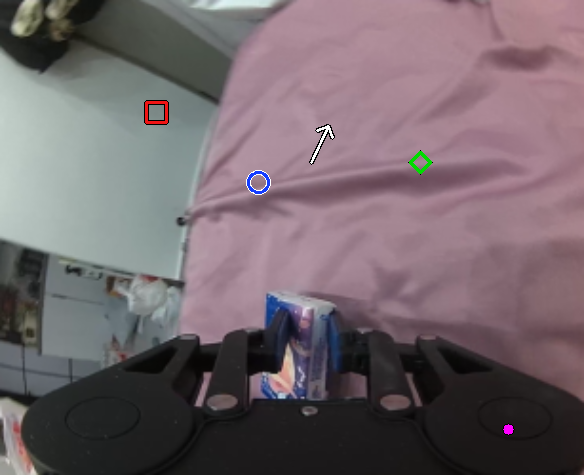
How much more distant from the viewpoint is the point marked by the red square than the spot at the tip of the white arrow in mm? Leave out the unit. 907
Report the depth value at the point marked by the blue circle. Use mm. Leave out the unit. 264
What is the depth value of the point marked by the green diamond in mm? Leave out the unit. 150
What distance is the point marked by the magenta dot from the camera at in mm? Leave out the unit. 37
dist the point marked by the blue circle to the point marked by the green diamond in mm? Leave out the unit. 152
